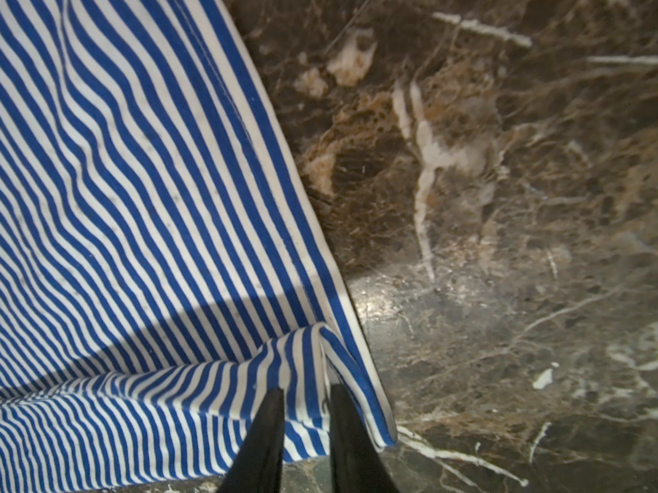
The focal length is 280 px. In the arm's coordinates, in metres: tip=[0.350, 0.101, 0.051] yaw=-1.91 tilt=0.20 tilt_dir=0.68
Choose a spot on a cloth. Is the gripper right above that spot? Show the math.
Cloth: at (103, 213)
Where the gripper would land: (314, 366)
Offset right in the picture: about -0.101 m
Offset up in the picture: about 0.048 m
Picture right, in the arm's axes = (cos(yaw), sin(yaw)) = (cos(-1.91), sin(-1.91)) = (-0.333, -0.943)
Picture up, in the arm's axes = (-sin(yaw), cos(yaw)) = (0.943, -0.333)
Move = offset right * picture right + offset up * picture up = -0.101 * (-0.333, -0.943) + 0.048 * (0.943, -0.333) = (0.079, 0.079) m
Target = tip + move = (0.350, 0.101) + (0.079, 0.079) = (0.429, 0.180) m
Distance to move = sqrt(0.079^2 + 0.079^2) = 0.112 m
Lined up (within 0.02 m)? 0.112 >= 0.02, so no
